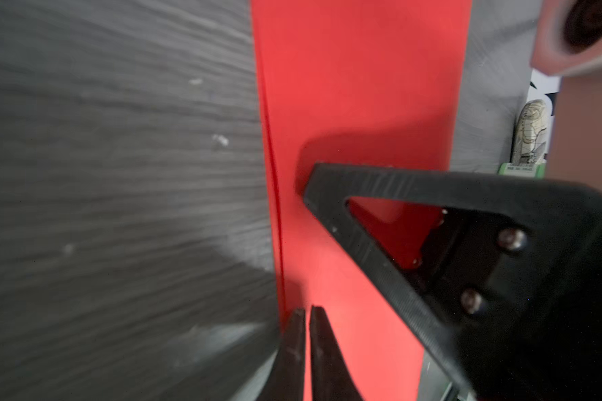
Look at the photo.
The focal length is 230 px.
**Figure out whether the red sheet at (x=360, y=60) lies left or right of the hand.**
Right

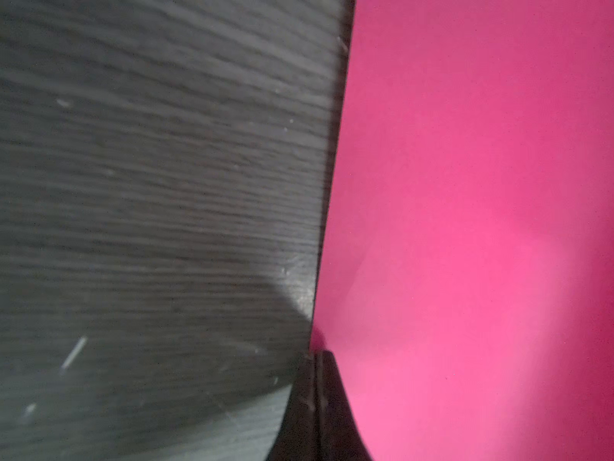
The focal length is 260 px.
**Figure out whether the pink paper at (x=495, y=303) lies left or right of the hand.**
Right

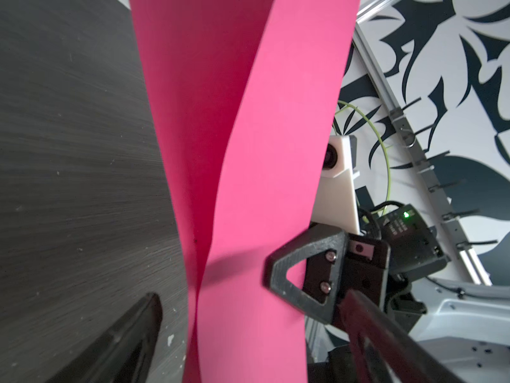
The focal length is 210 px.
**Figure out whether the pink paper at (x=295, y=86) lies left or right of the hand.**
Right

